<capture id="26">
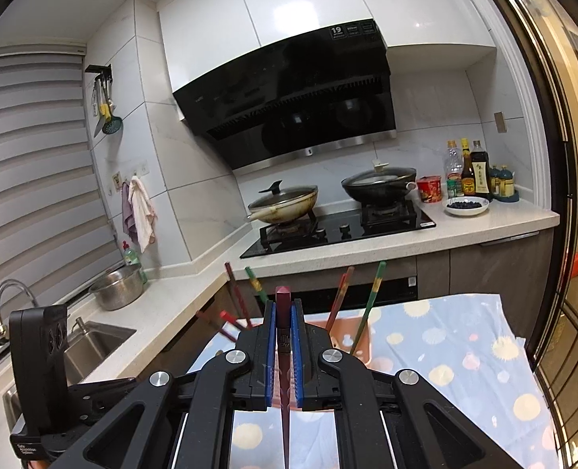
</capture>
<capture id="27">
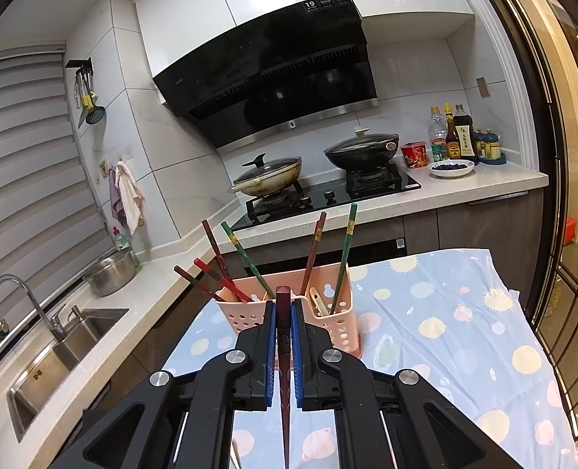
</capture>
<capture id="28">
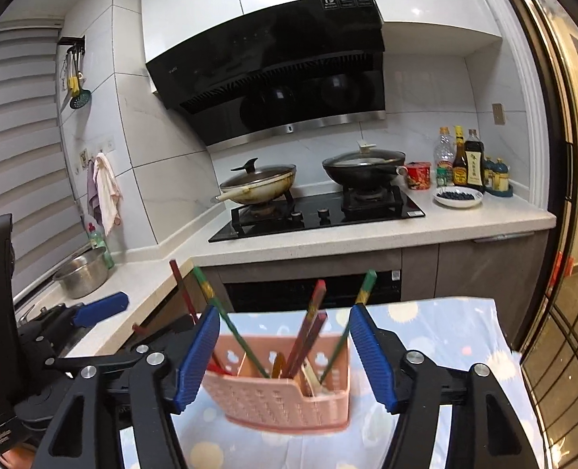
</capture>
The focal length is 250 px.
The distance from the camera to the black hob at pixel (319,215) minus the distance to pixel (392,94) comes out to -14.5 cm.
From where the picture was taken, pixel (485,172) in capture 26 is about 76.5 cm away.
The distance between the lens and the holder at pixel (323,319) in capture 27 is 29.6 cm.
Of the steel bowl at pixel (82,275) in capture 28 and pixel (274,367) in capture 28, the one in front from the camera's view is pixel (274,367) in capture 28.
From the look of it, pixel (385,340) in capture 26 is 42.7 cm from the camera.
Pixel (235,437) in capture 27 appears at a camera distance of 24.8 cm.
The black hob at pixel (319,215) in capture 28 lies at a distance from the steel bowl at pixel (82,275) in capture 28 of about 88.7 cm.
